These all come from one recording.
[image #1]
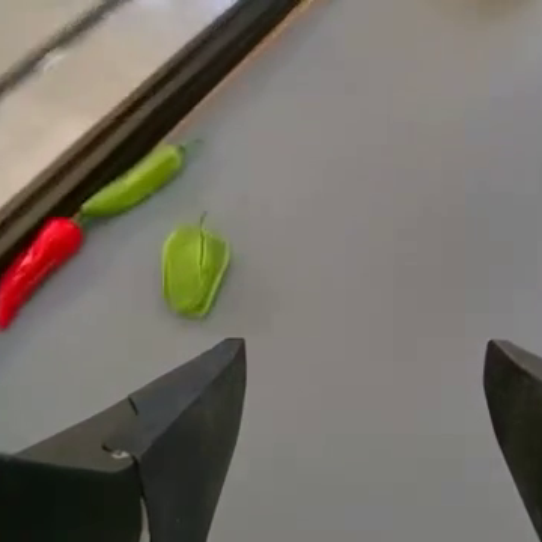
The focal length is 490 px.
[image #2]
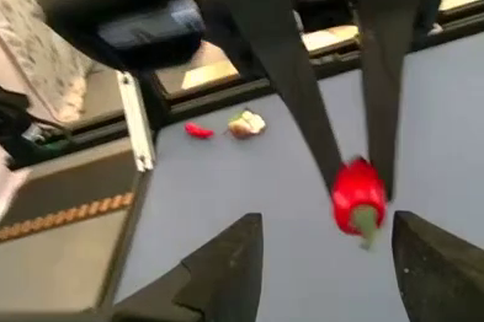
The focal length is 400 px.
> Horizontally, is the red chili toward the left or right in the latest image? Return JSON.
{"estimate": "right"}
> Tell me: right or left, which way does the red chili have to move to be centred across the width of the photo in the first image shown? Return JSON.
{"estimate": "right"}
